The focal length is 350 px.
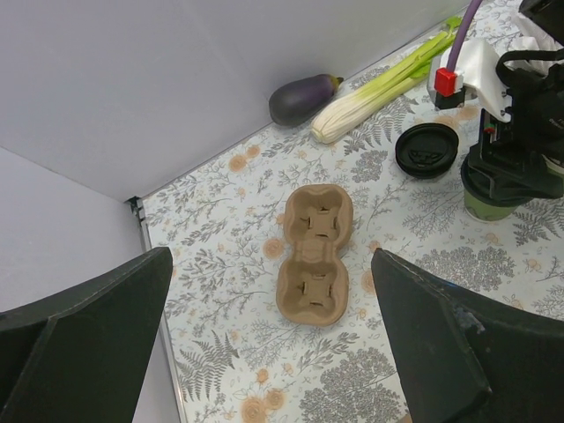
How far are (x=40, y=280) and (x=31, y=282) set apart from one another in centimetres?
1.7

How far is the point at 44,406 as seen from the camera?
71 mm

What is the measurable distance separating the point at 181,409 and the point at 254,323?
195 mm

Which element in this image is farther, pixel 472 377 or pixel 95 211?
pixel 95 211

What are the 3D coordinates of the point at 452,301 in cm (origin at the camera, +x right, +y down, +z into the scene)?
(4.5, 2.2, 8.7)

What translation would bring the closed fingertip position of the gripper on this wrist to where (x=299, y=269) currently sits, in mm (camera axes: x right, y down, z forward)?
(40, 68, 399)

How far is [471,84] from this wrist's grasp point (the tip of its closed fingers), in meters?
0.25

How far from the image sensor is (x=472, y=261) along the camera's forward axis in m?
0.50

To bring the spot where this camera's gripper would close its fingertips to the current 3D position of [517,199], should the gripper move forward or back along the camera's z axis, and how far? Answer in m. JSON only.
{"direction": "forward", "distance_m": 0.245}

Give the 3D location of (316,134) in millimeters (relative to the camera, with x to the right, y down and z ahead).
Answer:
(75, -145, 624)

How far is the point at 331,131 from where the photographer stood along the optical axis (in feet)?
2.02

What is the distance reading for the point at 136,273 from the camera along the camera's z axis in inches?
4.46

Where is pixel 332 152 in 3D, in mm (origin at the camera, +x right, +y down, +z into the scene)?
(106, -116, 639)

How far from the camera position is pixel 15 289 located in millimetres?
472

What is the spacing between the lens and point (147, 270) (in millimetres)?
123

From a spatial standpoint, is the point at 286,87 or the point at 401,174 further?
the point at 286,87

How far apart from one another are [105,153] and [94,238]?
0.534 feet

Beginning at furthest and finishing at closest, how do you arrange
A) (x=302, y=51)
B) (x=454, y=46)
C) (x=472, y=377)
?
(x=302, y=51) > (x=454, y=46) > (x=472, y=377)

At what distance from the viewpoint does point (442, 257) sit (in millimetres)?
514

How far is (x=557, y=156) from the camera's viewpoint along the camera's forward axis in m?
0.31

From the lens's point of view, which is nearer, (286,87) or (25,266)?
(25,266)

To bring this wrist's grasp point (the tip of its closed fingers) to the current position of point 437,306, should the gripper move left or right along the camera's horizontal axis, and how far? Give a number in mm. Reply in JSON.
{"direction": "right", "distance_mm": 45}

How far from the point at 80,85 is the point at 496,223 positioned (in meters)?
0.66

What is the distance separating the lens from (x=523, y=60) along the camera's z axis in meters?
0.31

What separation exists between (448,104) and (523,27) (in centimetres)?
17.8

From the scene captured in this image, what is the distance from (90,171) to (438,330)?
2.371 ft

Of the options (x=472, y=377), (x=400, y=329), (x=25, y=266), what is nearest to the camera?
(x=472, y=377)
